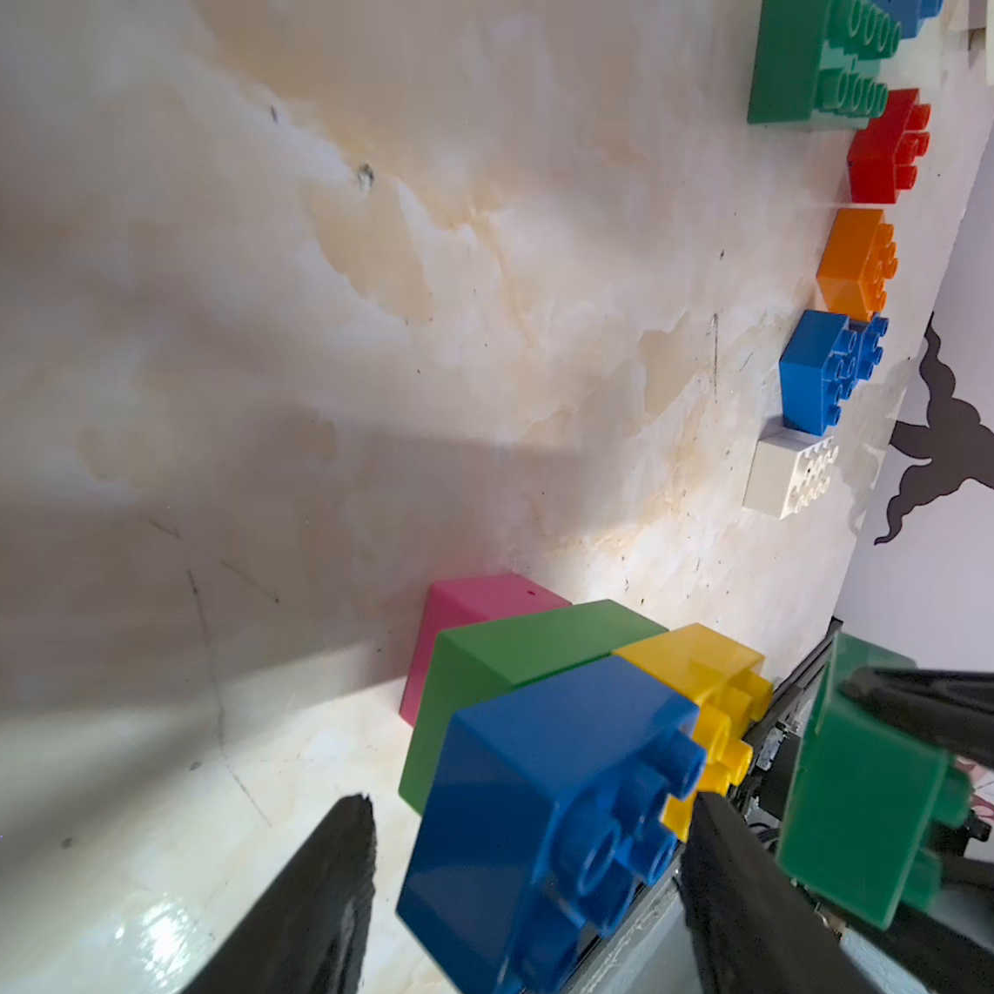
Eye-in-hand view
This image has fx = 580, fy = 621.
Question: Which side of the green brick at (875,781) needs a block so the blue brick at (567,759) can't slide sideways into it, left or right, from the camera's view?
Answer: left

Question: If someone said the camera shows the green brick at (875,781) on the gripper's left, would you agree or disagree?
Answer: disagree

